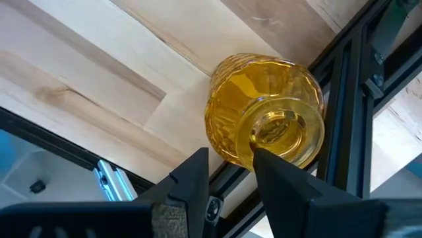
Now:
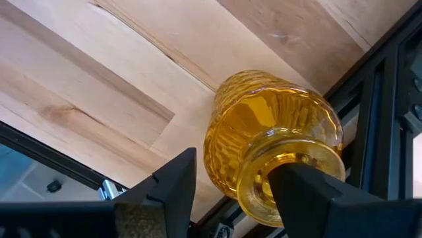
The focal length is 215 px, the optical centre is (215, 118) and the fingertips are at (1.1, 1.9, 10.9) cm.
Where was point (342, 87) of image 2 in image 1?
[317, 65]
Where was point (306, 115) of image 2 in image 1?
[289, 82]
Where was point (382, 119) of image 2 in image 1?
[348, 88]
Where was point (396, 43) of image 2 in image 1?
[362, 24]
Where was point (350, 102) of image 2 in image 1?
[323, 79]
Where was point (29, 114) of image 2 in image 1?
[24, 96]
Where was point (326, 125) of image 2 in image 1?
[308, 88]
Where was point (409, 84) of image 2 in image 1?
[370, 57]
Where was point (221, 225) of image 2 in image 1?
[211, 197]
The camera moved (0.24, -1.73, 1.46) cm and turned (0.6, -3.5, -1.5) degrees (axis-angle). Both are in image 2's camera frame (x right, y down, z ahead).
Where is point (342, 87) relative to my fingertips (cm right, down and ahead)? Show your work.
Match in image 1: (317, 65)
Lens distortion: small
Without the rotation = (317, 65) rotated by (-0.6, 3.5, 1.5) degrees = (335, 69)
Disparity in y = 69 - 87 = -18 px
Pixels from centre = 69 - 118 = -49 px
Depth = (focal length * move down - pixels from centre * move ahead) / disparity = (215 * (-1.73) - (-49) * 1.46) / (-18) = (-371.95 - (-71.54)) / (-18) = -300.41 / (-18) = 16.7 cm
Right of the camera ≈ 10.0 cm
Down from the camera ≈ -2.5 cm
Offset = (right, down, depth) - fingertips = (10.0, -2.5, 16.7) - (1.1, 1.9, 10.9) = (8.9, -4.4, 5.8) cm
Would closing now pinch that exact spot? no
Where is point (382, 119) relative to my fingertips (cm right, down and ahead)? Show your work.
Match in image 1: (348, 88)
Lens distortion: small
Without the rotation = (348, 88) rotated by (-0.6, 3.5, 1.5) degrees = (367, 93)
Disparity in y = 93 - 119 = -26 px
Pixels from centre = 93 - 118 = -25 px
Depth = (focal length * move down - pixels from centre * move ahead) / disparity = (215 * (-1.73) - (-25) * 1.46) / (-26) = (-371.95 - (-36.5)) / (-26) = -335.45 / (-26) = 12.9 cm
Right of the camera ≈ 10.2 cm
Down from the camera ≈ 0.0 cm
Offset = (right, down, depth) - fingertips = (10.2, 0.0, 12.9) - (1.1, 1.9, 10.9) = (9.1, -1.9, 2.0) cm
Would closing now pinch that exact spot? no
